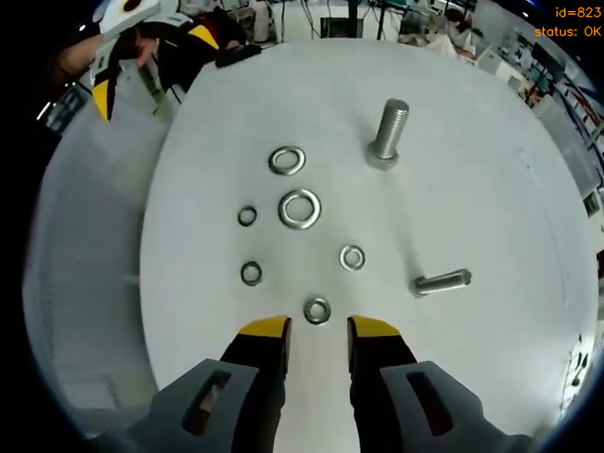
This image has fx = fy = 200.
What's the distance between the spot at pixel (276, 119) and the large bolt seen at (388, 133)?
13.2 centimetres
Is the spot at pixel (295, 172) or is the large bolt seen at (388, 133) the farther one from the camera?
The spot at pixel (295, 172)
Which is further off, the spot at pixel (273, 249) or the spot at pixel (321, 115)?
The spot at pixel (321, 115)
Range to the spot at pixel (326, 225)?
15.6 centimetres
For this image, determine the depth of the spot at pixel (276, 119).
20.5 centimetres
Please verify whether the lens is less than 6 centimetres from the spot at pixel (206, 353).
No
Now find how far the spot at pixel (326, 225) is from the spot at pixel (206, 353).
14.5 centimetres
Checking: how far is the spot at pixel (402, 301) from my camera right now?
13.1 centimetres
